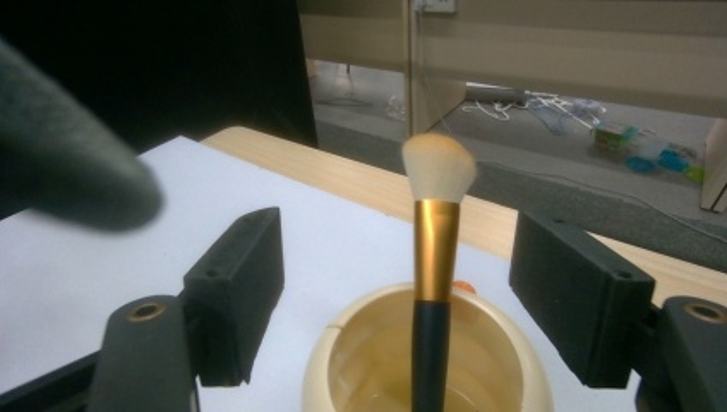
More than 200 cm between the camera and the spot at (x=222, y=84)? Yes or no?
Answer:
No.
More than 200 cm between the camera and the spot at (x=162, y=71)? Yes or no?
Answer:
No.
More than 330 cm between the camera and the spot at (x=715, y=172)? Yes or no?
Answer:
No.
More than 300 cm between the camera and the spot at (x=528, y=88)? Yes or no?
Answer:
No.
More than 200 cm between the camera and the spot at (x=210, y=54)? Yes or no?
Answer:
No.
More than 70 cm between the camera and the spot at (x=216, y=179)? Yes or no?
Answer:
No.
